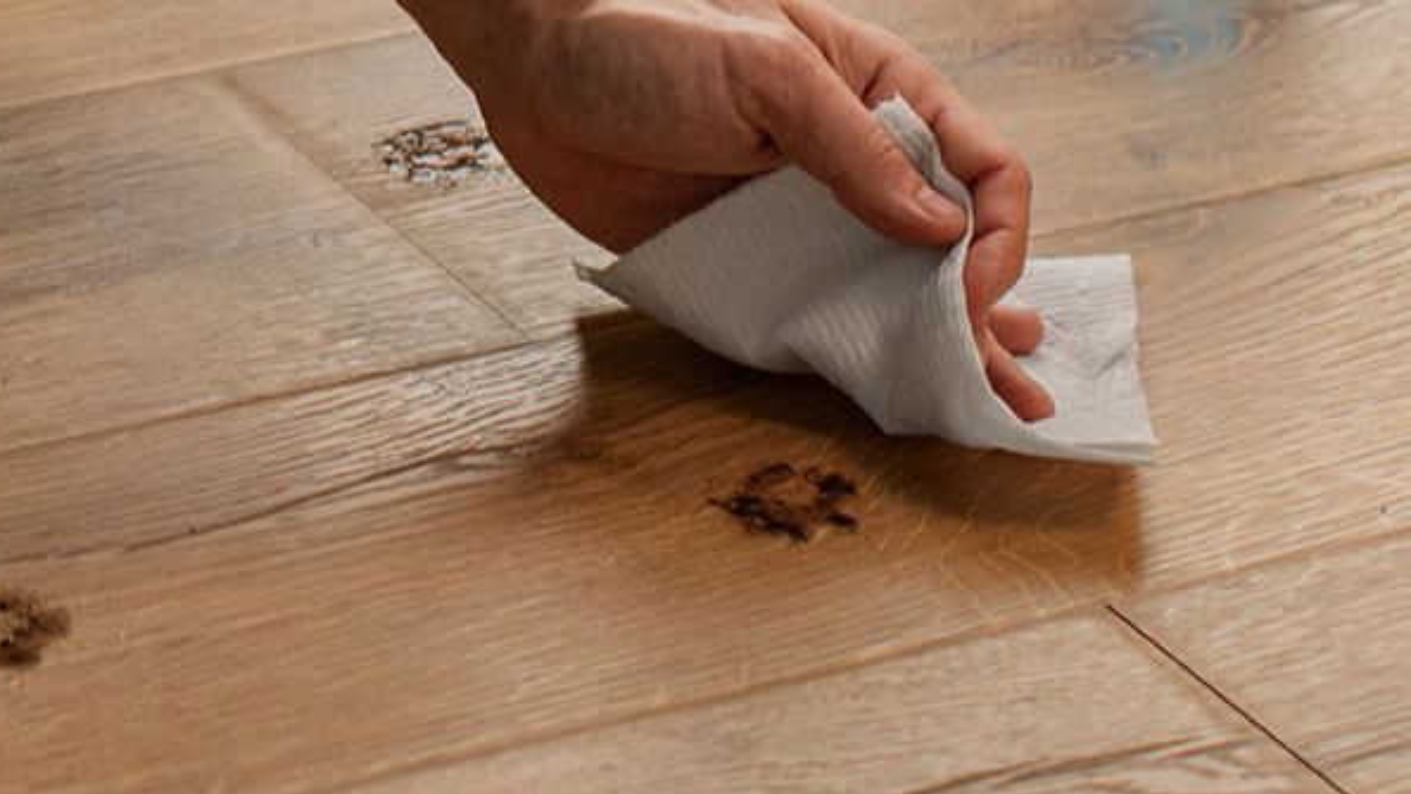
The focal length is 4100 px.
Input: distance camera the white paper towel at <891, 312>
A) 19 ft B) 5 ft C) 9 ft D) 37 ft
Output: B) 5 ft
